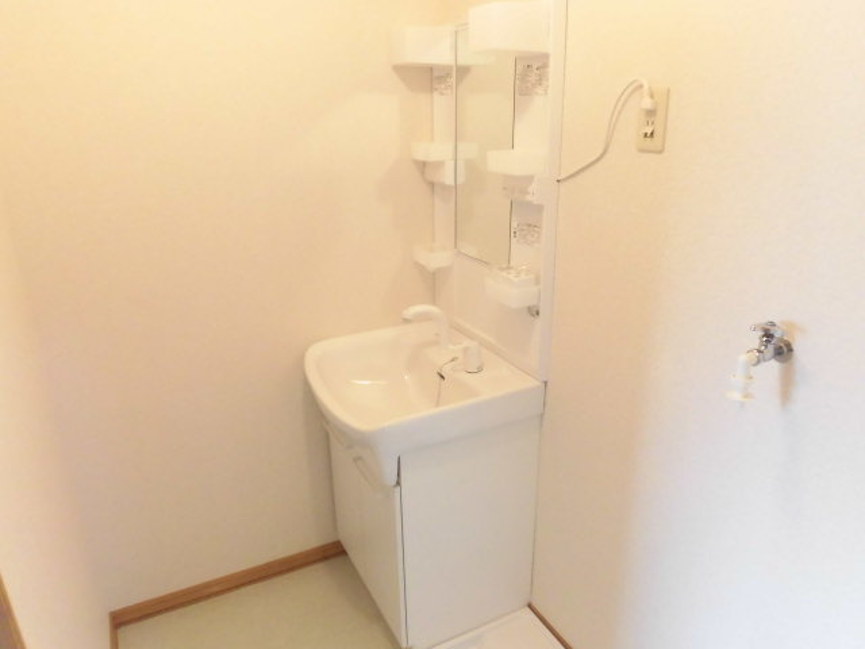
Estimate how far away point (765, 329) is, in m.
0.97
